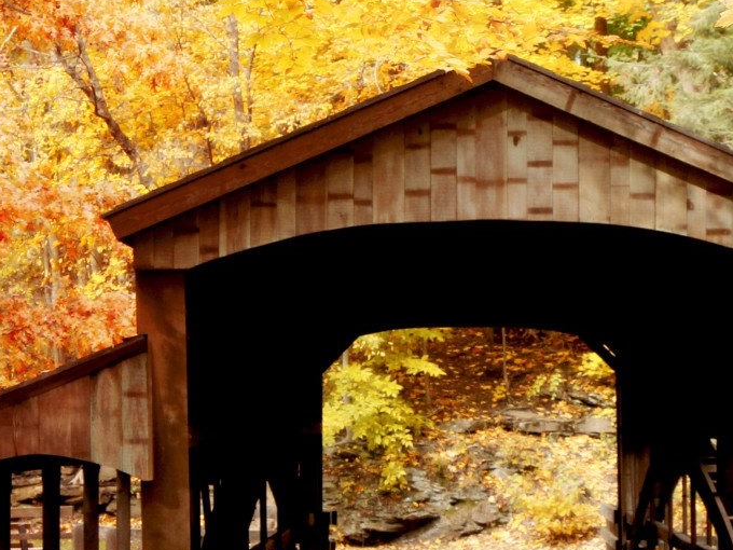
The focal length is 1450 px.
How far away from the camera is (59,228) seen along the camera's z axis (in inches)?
524

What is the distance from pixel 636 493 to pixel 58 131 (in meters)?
8.74

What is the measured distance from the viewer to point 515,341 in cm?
3016

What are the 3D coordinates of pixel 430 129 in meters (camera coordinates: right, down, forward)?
(0.40, -0.88, 8.91)

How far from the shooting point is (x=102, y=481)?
84.1 feet

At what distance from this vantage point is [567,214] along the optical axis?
28.9ft

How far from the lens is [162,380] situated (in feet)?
29.4

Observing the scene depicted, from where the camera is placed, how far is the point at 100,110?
1739 centimetres

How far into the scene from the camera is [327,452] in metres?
26.1

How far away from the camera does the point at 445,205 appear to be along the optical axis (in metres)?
8.87

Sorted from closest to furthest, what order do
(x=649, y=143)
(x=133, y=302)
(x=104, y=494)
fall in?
(x=649, y=143) < (x=133, y=302) < (x=104, y=494)

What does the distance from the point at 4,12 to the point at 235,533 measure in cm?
525

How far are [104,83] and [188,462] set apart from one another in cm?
971

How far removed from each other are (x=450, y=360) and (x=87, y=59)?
14.1 metres

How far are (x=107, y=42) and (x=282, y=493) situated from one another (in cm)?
513

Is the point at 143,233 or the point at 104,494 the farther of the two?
the point at 104,494

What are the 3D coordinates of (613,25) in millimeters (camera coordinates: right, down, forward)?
(5009, -5019, 29346)

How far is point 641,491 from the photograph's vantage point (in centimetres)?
1543

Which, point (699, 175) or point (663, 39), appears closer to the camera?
point (699, 175)

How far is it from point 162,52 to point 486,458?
39.5ft

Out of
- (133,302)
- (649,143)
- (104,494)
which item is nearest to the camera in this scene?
(649,143)

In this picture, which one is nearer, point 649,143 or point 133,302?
point 649,143

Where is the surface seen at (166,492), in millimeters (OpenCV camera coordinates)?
(-1219, 1338, 8959)
